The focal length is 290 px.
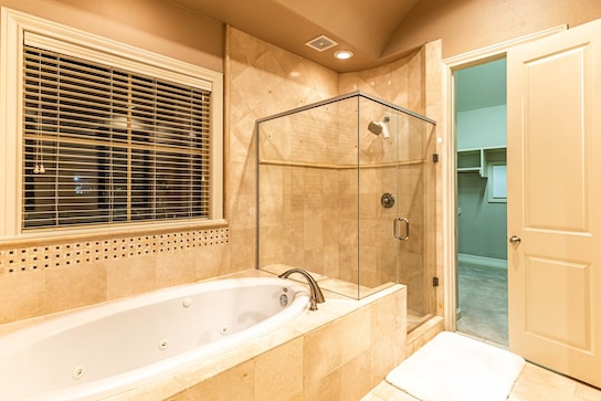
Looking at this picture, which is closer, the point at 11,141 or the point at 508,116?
the point at 11,141

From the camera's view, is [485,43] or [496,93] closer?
[485,43]

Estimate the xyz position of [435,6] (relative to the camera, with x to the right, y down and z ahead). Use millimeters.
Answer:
(1193, -1717, 2464)

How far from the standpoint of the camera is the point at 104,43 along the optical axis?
174 centimetres

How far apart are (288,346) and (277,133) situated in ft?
5.70

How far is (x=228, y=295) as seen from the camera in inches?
81.2

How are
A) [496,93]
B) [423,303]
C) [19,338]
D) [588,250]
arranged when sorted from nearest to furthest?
[19,338] < [588,250] < [423,303] < [496,93]

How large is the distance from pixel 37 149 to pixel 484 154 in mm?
5073

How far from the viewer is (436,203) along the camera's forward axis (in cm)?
252

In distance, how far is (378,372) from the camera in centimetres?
184

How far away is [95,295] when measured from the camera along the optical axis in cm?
178

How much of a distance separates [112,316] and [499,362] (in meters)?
2.46

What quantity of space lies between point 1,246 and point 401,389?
91.8 inches

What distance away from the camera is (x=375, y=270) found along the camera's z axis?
2.20 m

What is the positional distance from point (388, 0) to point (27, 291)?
329 centimetres

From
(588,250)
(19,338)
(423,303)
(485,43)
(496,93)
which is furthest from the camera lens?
(496,93)

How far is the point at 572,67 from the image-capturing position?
1.79m

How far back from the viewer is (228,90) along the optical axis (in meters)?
2.29

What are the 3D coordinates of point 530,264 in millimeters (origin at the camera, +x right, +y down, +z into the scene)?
(1602, 441, 2025)

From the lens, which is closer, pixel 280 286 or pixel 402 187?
pixel 280 286

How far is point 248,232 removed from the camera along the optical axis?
97.3 inches

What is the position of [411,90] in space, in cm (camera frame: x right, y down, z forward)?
(106, -106, 272)

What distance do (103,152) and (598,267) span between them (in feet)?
10.2
